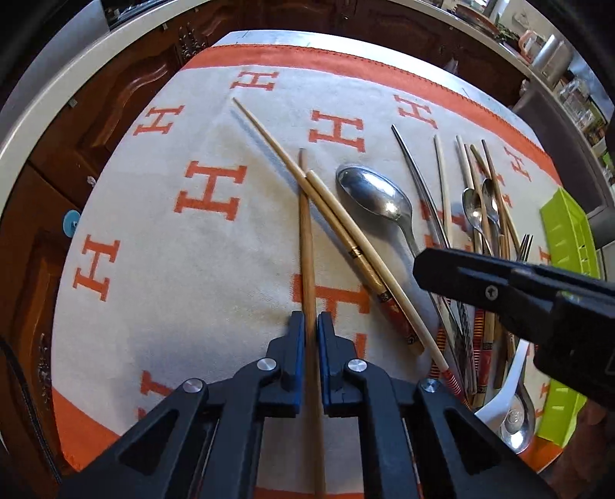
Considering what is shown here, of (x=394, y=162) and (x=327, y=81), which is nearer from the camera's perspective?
(x=394, y=162)

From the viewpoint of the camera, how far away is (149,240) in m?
0.134

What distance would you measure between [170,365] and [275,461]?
85 millimetres

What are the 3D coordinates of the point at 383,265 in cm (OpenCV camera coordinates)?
(4.5, 0.3, 13.2)

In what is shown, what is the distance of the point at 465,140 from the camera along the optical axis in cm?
19.2

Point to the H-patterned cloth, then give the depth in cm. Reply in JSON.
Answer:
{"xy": [154, 230], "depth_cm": 13.6}

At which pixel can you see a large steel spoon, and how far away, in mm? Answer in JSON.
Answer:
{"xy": [369, 192], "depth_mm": 144}

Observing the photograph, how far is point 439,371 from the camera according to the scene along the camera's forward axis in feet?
0.397

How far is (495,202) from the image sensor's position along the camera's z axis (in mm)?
158

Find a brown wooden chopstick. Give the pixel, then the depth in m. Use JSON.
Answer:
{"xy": [306, 230], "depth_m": 0.142}

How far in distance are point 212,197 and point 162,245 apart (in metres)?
0.047

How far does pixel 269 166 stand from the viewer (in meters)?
0.156

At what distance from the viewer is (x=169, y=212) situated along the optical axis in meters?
0.141

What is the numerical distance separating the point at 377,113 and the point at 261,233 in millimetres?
162

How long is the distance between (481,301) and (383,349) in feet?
0.216

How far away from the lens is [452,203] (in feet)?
0.532

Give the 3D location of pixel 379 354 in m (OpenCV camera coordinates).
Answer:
(0.042, 0.054, 0.125)

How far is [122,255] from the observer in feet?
0.423

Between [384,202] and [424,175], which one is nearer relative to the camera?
[384,202]

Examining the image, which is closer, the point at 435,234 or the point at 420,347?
the point at 420,347
